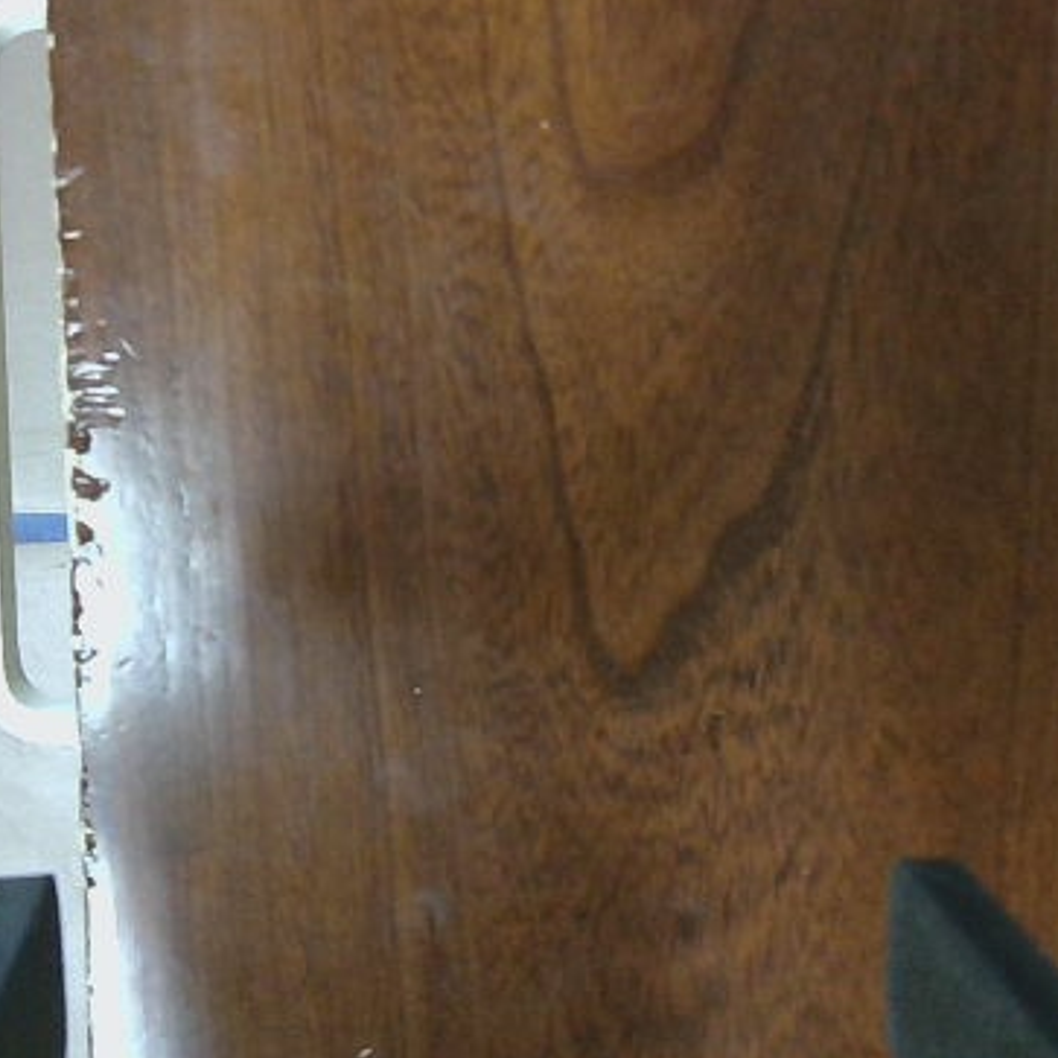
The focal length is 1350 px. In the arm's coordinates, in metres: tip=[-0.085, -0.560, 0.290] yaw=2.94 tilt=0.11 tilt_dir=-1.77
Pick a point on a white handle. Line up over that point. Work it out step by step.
White handle: at (13, 13)
Going straight down, the gripper lands at: (433, 726)
Offset right in the image ≈ -0.086 m
Offset up in the image ≈ 0.146 m
Image right, in the arm's axes = (cos(yaw), sin(yaw)) = (cos(2.94), sin(2.94)) = (-0.980, 0.200)
Image up, in the arm's axes = (-sin(yaw), cos(yaw)) = (-0.200, -0.980)
Move = offset right * image right + offset up * image up = -0.086 * (-0.980, 0.200) + 0.146 * (-0.200, -0.980) = (0.055, -0.160) m
Target = tip + move = (-0.085, -0.560) + (0.055, -0.160) = (-0.030, -0.720) m
Length of the move = sqrt(0.055^2 + (-0.160)^2) = 0.169 m
Already lined up (within 0.02 m)? 0.169 >= 0.02, so no
